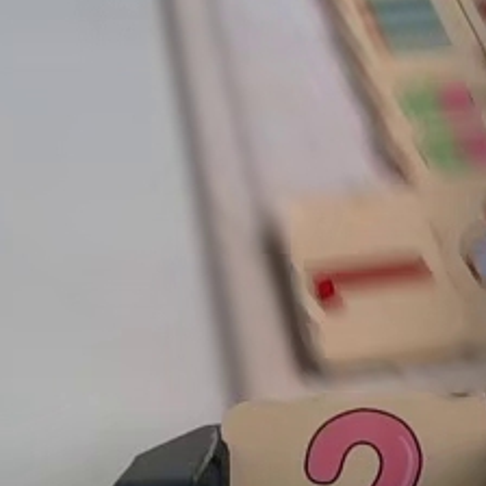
Query: Estimate the tile at (x=369, y=287)'s real width, not how big it looks in the image. Measure in cm.
Result: I'd put it at 2.7 cm.
